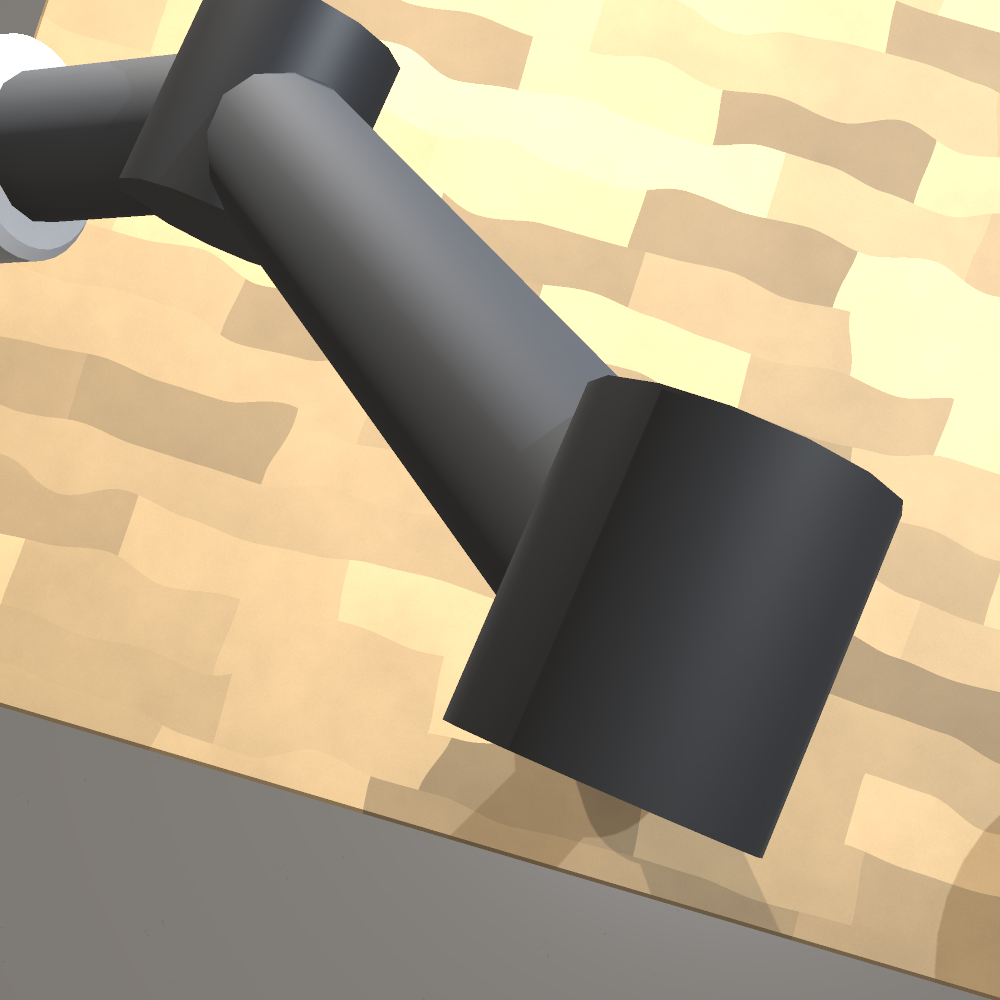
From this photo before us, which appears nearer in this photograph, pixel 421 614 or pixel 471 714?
pixel 471 714

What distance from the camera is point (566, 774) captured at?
0.822 ft

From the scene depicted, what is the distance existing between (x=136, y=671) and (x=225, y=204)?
1.514 feet

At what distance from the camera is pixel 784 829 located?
0.839 m

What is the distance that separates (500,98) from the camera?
88.1cm

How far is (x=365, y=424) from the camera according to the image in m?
0.862

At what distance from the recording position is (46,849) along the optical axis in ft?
5.594

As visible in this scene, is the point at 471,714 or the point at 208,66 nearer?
the point at 471,714

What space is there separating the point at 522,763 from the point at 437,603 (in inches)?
3.34

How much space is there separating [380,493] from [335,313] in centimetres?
50.5

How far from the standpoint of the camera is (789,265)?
0.871 m

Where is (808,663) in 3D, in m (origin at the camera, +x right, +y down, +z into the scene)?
(0.045, 0.024, 0.260)

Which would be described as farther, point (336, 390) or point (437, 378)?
point (336, 390)

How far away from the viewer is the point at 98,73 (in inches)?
18.23

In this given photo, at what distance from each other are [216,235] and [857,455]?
465mm

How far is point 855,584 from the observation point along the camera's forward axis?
0.265 metres

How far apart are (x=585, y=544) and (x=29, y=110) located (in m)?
0.268

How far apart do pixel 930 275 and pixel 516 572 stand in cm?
64.4

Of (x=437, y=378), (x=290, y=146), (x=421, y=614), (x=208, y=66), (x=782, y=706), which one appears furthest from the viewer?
(x=421, y=614)

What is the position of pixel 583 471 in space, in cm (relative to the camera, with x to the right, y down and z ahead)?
(1.2, -0.4, 26.6)

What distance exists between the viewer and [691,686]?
25.1cm

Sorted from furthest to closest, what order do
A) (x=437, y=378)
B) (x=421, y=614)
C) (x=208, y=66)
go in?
(x=421, y=614) > (x=208, y=66) > (x=437, y=378)

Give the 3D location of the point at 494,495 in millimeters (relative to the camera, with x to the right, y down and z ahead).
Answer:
(-1, -1, 291)
